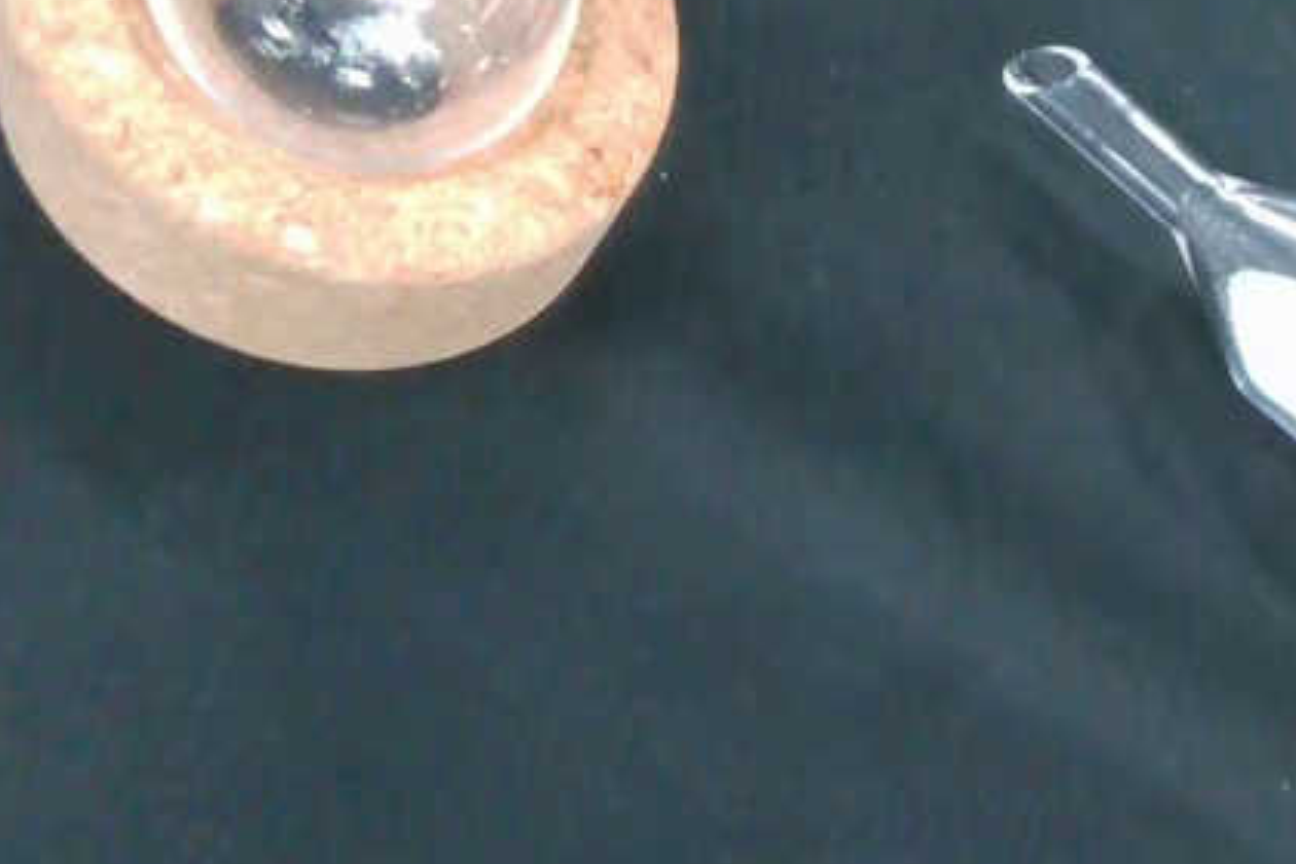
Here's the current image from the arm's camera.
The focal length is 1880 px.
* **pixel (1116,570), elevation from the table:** 0.0 cm.
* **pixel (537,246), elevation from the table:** 2.9 cm.
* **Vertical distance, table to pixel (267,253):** 2.8 cm.
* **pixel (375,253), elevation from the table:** 2.8 cm.
